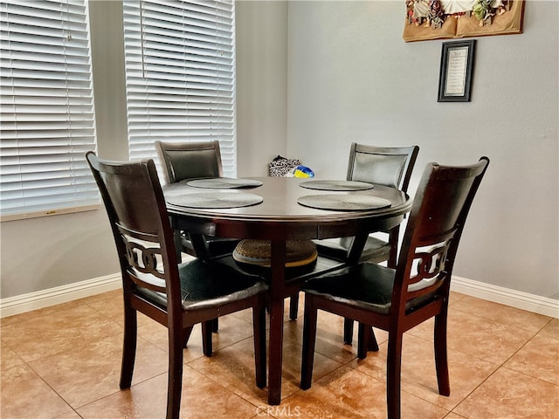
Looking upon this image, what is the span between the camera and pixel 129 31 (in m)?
2.98

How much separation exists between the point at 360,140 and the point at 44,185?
220cm

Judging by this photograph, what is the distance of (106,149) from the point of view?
2961 millimetres

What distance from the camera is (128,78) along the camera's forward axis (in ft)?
9.92

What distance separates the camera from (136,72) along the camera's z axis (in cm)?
305

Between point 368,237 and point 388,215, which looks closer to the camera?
point 388,215

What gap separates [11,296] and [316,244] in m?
1.79

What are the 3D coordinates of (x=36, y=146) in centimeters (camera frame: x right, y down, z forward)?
(-140, -36, 267)

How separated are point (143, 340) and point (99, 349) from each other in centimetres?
22

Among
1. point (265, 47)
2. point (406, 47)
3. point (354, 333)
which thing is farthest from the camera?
point (265, 47)

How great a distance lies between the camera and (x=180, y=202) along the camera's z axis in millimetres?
1830

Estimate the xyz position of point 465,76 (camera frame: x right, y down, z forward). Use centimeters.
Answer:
(118, -84, 293)

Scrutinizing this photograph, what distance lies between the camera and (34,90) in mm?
2621

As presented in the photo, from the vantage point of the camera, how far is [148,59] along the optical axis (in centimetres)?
309

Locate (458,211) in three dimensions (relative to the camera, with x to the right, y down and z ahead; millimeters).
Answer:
(658, 8, 1703)

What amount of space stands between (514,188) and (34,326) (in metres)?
2.89

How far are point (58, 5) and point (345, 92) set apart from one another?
2021 millimetres

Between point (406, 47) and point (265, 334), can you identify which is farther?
point (406, 47)

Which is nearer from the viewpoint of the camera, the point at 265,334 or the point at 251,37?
the point at 265,334

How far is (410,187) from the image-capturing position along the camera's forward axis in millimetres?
3268

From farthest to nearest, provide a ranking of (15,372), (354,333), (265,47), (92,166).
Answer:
1. (265,47)
2. (354,333)
3. (15,372)
4. (92,166)

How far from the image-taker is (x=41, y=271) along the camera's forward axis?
2.78 metres

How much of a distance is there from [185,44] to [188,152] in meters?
0.99
